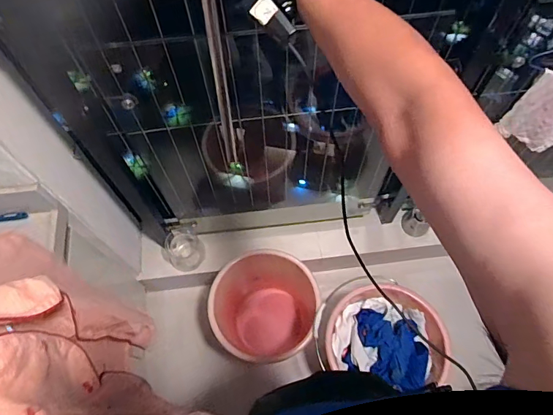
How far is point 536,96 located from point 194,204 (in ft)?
3.488

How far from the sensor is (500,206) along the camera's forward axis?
0.277 m

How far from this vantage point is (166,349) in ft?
4.957

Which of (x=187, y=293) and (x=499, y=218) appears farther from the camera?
(x=187, y=293)

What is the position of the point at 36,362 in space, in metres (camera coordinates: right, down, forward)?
(-0.228, 0.148, 0.389)

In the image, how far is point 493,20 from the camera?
0.737 meters

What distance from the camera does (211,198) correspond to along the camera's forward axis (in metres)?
1.462

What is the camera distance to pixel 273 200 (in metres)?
1.502

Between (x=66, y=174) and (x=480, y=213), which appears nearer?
(x=480, y=213)

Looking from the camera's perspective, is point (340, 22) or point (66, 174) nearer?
point (340, 22)

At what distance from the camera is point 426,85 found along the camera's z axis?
0.349 meters

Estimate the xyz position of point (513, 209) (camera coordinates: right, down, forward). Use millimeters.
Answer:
(158, 1, 272)

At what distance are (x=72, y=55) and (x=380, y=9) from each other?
0.666 meters

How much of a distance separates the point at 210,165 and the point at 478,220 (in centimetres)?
118.0

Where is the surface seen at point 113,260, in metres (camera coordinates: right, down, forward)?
(-0.498, 0.161, 1.248)

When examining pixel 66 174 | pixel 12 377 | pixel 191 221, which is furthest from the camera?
pixel 191 221

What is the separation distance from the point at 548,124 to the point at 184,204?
43.68 inches

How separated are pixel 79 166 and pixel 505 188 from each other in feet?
3.483

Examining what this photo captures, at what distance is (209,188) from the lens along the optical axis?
1.441 m

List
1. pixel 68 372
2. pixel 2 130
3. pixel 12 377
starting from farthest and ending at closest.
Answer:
pixel 2 130 > pixel 68 372 > pixel 12 377

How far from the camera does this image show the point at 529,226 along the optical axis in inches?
10.28

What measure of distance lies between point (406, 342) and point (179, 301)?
826 millimetres

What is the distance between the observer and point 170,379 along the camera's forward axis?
4.882 ft
